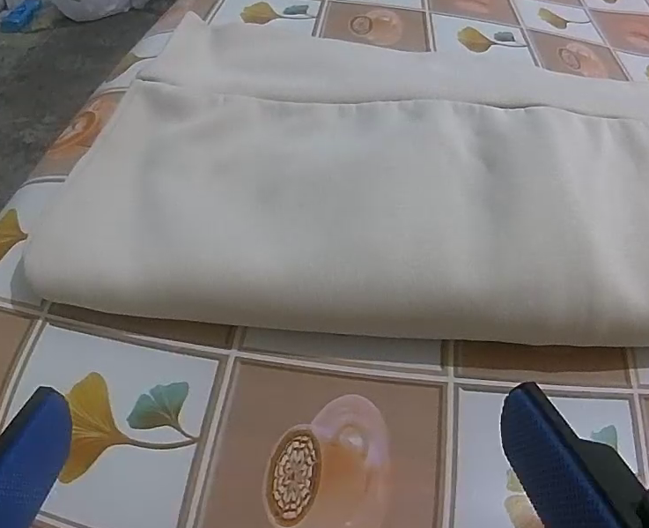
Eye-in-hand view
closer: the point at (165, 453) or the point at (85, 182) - the point at (165, 453)
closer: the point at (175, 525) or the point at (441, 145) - the point at (175, 525)
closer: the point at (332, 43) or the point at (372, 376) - the point at (372, 376)
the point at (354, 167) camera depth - 28.1 centimetres
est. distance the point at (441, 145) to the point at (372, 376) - 13.0 centimetres
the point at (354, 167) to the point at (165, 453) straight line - 17.0 centimetres
